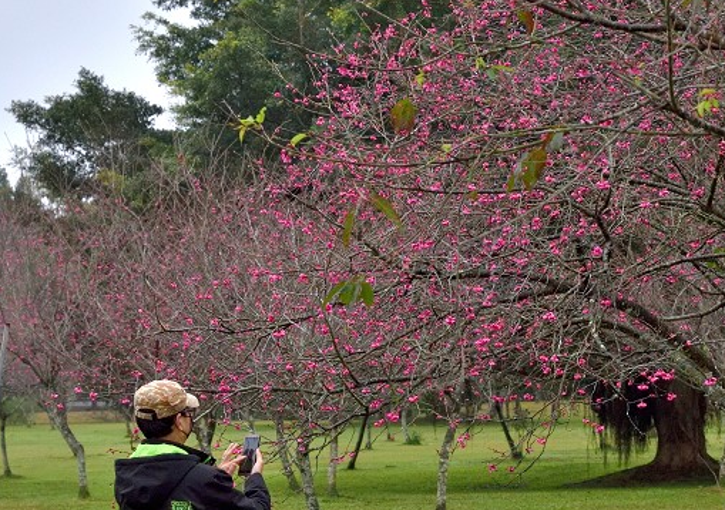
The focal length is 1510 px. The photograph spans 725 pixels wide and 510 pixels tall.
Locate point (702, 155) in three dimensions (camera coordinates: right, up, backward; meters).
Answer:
(1.95, 0.57, -8.56)

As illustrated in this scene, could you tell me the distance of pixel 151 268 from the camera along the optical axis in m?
27.6

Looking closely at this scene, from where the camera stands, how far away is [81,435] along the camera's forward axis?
6308 centimetres

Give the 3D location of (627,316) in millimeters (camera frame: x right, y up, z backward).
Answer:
(1581, -369, -8920)

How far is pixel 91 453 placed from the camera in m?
49.0

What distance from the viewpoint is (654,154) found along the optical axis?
7749 mm

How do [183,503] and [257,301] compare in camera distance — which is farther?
[257,301]

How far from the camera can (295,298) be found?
11.2m

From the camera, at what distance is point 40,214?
3606 centimetres

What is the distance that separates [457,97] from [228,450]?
280cm

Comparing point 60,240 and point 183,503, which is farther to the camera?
point 60,240

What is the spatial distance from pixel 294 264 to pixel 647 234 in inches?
211

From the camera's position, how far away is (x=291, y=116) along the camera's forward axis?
91.8 feet

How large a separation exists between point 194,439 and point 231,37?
358 inches

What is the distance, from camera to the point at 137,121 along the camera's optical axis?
3710 centimetres

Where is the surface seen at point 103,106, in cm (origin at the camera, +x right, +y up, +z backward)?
(-625, 359, -3710)

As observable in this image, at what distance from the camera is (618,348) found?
9.42 m

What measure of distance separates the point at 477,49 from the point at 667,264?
1459mm

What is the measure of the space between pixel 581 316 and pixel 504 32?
153cm

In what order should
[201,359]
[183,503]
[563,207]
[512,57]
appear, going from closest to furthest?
[183,503], [563,207], [512,57], [201,359]

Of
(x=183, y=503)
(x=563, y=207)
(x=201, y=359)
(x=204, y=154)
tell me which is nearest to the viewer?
(x=183, y=503)

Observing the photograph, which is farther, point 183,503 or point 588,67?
point 588,67

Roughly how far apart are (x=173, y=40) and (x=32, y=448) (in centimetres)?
2579
